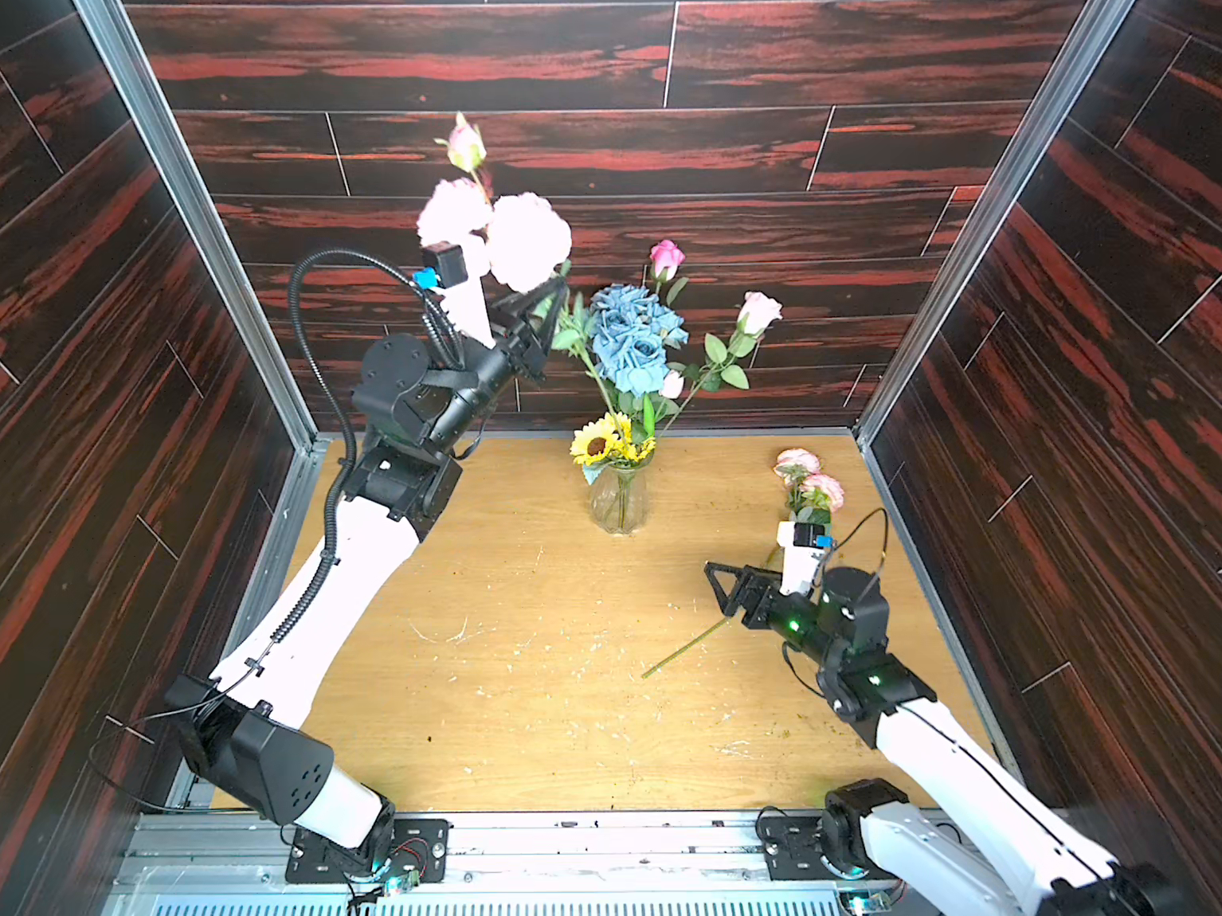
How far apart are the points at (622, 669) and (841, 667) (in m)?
0.359
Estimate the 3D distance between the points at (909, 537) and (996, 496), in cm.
25.1
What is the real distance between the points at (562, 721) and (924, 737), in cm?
47.9
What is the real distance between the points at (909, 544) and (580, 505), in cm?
63.1
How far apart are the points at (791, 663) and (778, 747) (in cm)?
20.3
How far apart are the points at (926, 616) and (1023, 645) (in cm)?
14.0
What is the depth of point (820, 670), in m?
0.640
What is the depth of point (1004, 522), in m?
0.869
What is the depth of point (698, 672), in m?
0.910
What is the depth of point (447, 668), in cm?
91.3
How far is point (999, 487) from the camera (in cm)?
87.7
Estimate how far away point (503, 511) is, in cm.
109.6
